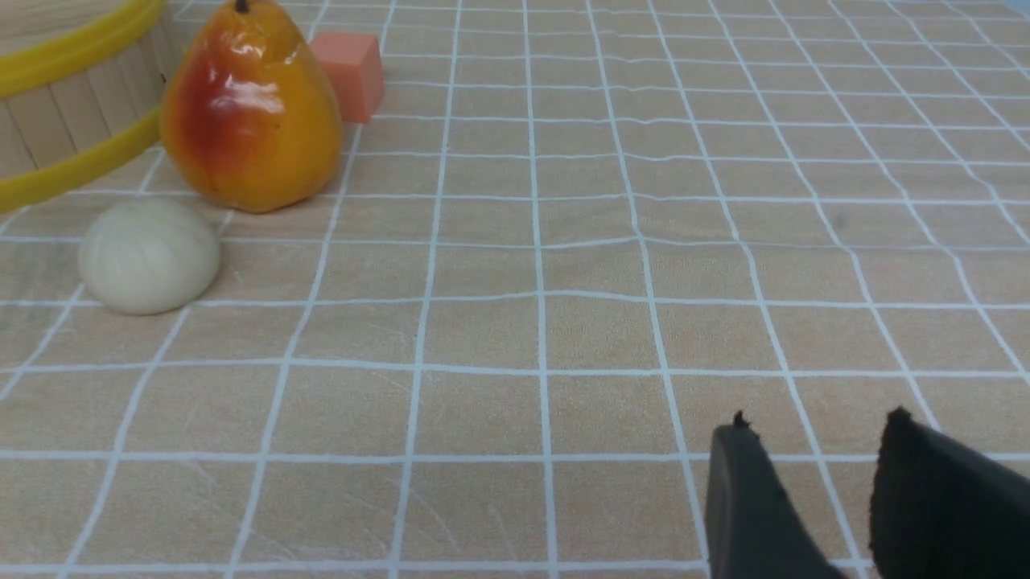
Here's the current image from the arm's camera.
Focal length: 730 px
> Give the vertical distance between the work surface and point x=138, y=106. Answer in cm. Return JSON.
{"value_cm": 2.2}
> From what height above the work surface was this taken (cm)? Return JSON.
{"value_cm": 20.7}
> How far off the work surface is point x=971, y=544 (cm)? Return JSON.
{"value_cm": 12.4}
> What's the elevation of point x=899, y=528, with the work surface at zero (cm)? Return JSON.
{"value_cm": 11.5}
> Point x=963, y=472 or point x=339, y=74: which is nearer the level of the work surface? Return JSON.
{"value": "point x=339, y=74"}
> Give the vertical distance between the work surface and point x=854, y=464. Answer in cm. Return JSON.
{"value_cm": 0.0}
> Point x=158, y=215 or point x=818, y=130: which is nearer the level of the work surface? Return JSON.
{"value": "point x=818, y=130"}
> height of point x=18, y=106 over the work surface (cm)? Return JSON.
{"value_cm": 4.7}
